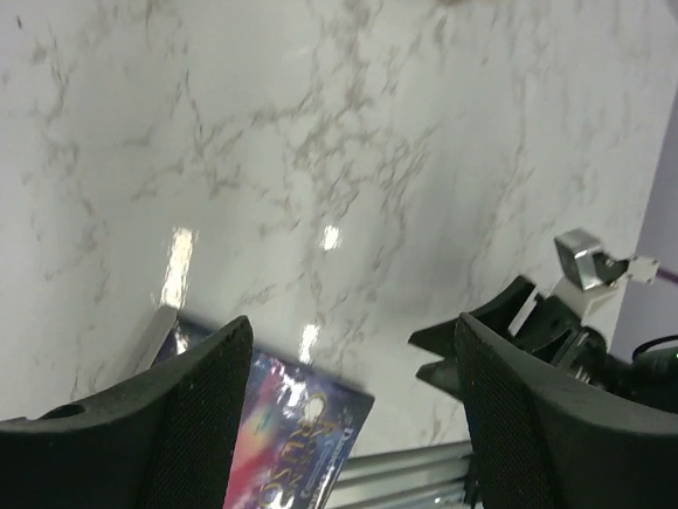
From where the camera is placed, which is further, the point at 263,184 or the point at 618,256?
the point at 618,256

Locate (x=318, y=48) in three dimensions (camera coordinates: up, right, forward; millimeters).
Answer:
(163, -16, 367)

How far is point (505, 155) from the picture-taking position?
20.84 inches

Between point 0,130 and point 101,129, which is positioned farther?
point 101,129

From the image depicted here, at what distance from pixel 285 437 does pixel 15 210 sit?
255mm

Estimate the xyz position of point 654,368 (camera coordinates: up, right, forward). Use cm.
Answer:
(-8.6, 23.8, 33.2)

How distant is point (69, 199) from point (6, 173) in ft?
0.109

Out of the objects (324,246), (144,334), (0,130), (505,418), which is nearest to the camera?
(505,418)

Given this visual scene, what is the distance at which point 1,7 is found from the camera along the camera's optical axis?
0.254 meters

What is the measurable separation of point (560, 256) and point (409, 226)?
14.3 cm

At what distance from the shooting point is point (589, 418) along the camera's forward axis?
0.065m

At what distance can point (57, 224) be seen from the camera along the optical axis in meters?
0.283

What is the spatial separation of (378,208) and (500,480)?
0.345 metres

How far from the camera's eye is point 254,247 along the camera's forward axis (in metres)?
0.362

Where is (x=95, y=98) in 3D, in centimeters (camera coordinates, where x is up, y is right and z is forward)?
(9.5, -14.8, 28.4)

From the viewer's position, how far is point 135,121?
29.9cm

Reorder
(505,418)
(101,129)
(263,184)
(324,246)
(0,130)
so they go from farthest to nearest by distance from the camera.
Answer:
(324,246) > (263,184) > (101,129) > (0,130) > (505,418)

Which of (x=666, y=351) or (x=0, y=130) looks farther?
(x=666, y=351)

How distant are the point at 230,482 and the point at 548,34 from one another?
585mm

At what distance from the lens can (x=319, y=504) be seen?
0.419 m

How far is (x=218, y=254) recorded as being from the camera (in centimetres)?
34.6

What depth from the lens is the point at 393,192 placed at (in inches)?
17.23

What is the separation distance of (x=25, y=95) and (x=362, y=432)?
394 mm
